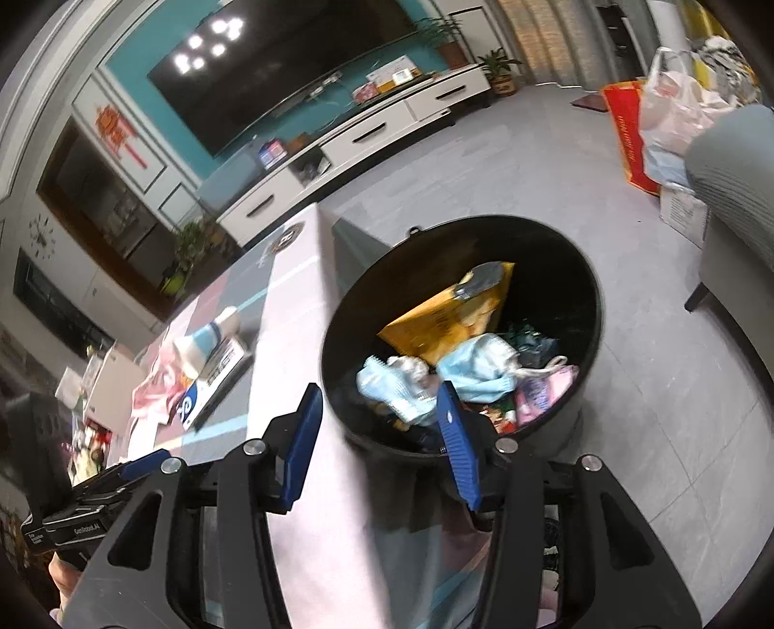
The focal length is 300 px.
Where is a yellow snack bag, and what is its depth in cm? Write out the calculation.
Location: (450, 315)
Endpoints: (398, 352), (510, 279)
Apparent span = √((510 − 398)² + (352 − 279)²) = 134 px
Physical span ≈ 13.7 cm
Distance from the camera = focal length × physical span / apparent span = 300 × 13.7 / 134 = 30.7 cm
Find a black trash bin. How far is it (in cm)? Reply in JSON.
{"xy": [595, 291], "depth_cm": 15.4}
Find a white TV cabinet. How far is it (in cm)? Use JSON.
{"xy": [363, 145], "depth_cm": 165.1}
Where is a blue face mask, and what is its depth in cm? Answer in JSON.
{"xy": [479, 363], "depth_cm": 26.0}
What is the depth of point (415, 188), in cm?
131.3
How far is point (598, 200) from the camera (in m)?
0.714
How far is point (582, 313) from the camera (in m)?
0.200
